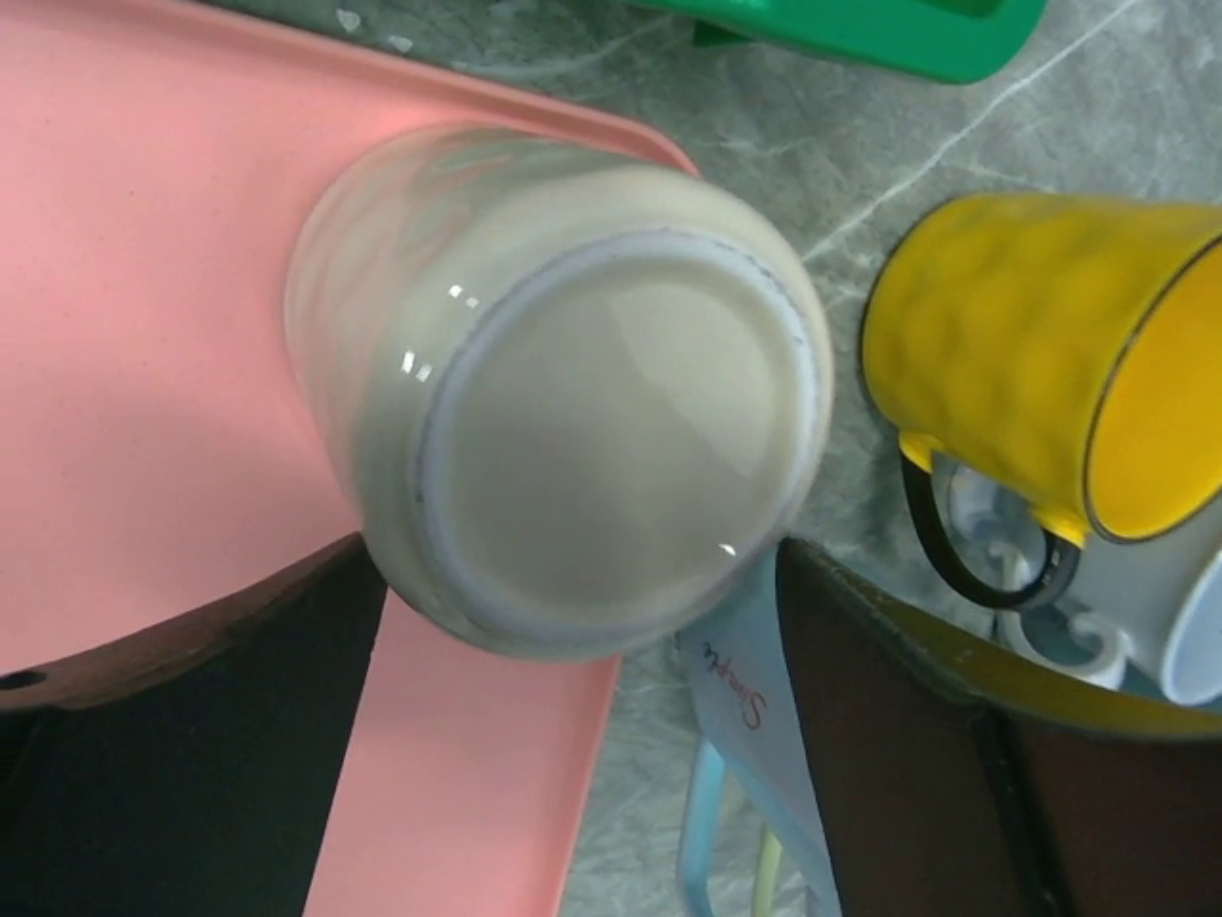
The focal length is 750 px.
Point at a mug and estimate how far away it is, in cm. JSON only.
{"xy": [1041, 335], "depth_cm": 18.5}
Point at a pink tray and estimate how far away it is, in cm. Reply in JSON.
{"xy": [176, 134], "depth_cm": 14.4}
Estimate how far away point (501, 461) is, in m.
0.102
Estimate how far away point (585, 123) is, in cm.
17.1
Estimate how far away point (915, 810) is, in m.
0.083
